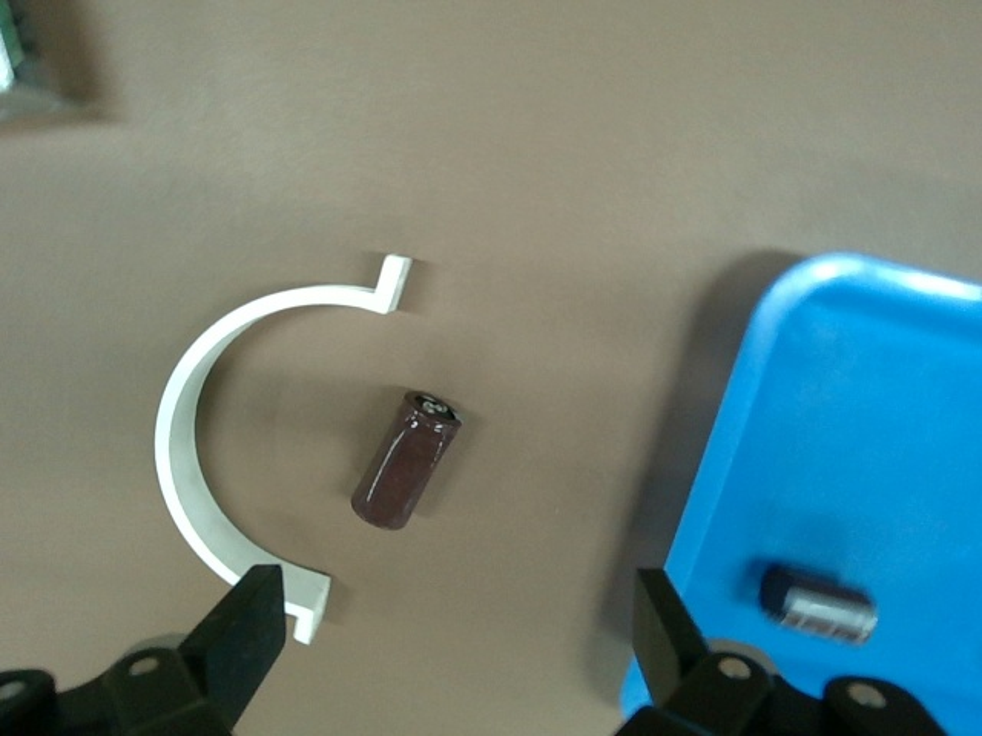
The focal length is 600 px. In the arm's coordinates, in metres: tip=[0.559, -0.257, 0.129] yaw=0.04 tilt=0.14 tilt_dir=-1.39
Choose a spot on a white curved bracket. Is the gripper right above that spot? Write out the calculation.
White curved bracket: pixel (226, 551)
Spot straight below the gripper: (469, 438)
Gap right in the picture ~ -0.121 m
Gap up in the picture ~ -0.050 m
Picture right, in the arm's axes = (cos(yaw), sin(yaw)) = (cos(0.04), sin(0.04)) = (0.999, 0.040)
Picture up, in the arm's axes = (-sin(yaw), cos(yaw)) = (-0.040, 0.999)
Move = gap right * picture right + gap up * picture up = -0.121 * (0.999, 0.040) + (-0.050) * (-0.040, 0.999) = (-0.119, -0.055) m
Target = tip + move = (0.559, -0.257) + (-0.119, -0.055) = (0.440, -0.312) m
Distance to move = sqrt((-0.119)**2 + (-0.055)**2) = 0.131 m
Lined up (within 0.02 m)? 0.131 >= 0.02, so no
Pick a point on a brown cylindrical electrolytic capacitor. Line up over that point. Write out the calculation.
Brown cylindrical electrolytic capacitor: pixel (424, 428)
Spot straight below the gripper: (469, 438)
Gap right in the picture ~ -0.019 m
Gap up in the picture ~ 0.015 m
Picture right, in the arm's axes = (cos(yaw), sin(yaw)) = (cos(0.04), sin(0.04)) = (0.999, 0.040)
Picture up, in the arm's axes = (-sin(yaw), cos(yaw)) = (-0.040, 0.999)
Move = gap right * picture right + gap up * picture up = -0.019 * (0.999, 0.040) + 0.015 * (-0.040, 0.999) = (-0.020, 0.014) m
Target = tip + move = (0.559, -0.257) + (-0.020, 0.014) = (0.539, -0.243) m
Distance to move = sqrt((-0.020)**2 + 0.014**2) = 0.024 m
Already lined up (within 0.02 m)? 0.024 >= 0.02, so no
